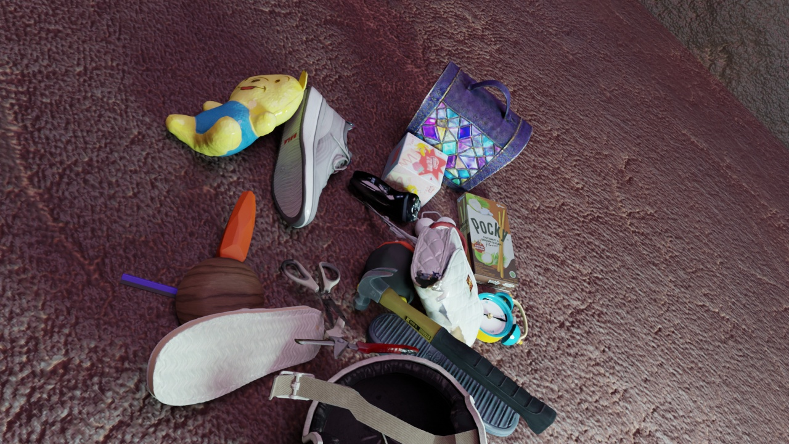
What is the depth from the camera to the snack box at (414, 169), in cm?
107.3
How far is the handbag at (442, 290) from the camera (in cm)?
90.3
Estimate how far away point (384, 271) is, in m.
0.877
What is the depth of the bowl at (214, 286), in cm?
76.0
